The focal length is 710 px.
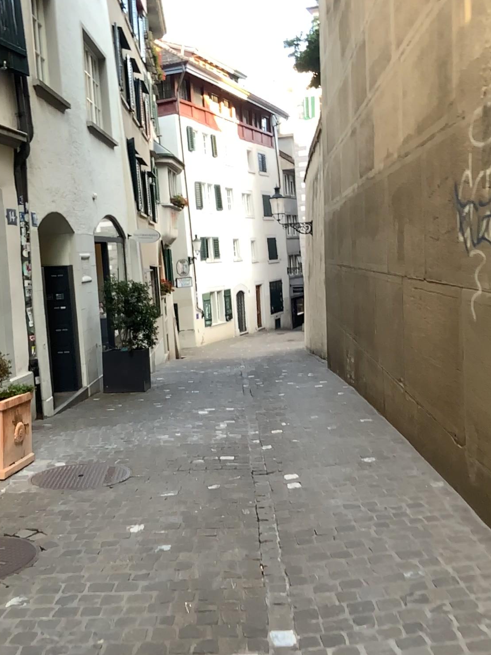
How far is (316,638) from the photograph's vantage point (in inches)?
103

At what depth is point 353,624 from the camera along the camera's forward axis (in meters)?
2.69

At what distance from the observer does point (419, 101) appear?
15.2 feet

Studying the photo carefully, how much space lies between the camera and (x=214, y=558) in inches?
133

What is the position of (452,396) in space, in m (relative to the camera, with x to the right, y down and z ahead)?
(1.19, 0.40, 4.11)

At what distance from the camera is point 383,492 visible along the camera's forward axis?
4.23 meters

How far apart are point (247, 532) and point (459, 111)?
245 cm

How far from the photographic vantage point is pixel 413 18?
4678 mm

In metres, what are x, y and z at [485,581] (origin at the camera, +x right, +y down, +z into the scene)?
(0.98, 1.03, 2.93)

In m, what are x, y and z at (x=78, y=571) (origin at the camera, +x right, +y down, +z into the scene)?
(-0.77, 1.12, 3.30)

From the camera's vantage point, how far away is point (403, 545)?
341cm

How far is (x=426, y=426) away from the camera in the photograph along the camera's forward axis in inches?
190

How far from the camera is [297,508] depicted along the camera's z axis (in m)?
4.05
